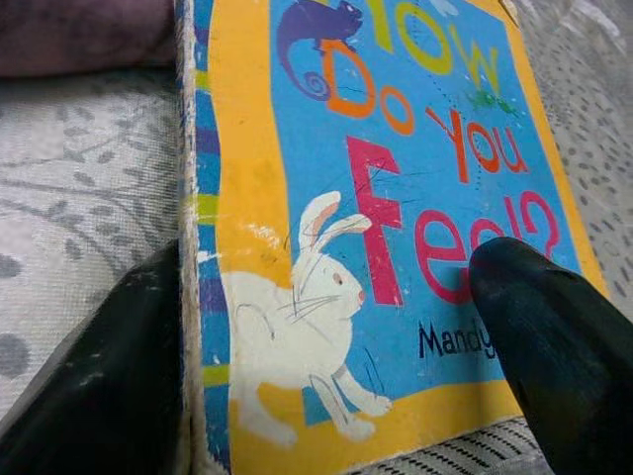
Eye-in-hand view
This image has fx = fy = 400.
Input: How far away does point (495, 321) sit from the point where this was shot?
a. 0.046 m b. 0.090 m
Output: b.
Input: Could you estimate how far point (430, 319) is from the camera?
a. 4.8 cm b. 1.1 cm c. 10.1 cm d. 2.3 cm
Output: c.
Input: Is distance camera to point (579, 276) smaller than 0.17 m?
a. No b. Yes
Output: b.
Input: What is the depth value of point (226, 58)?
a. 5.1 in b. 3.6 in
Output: b.
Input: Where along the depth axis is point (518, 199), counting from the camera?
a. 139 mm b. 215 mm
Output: a.
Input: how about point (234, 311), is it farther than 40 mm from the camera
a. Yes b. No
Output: a.
